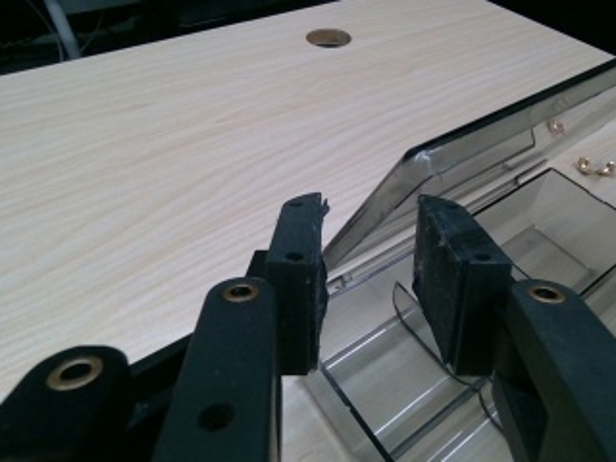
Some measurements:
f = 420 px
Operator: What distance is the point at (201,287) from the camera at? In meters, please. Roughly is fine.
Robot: 0.24 m
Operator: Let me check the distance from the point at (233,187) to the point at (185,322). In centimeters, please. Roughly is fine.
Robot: 11 cm
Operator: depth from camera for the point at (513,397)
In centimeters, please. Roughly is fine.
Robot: 7 cm
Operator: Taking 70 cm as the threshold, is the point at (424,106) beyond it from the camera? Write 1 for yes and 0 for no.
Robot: 0
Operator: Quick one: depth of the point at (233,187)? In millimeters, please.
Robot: 295 mm
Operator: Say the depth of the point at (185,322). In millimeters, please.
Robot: 227 mm
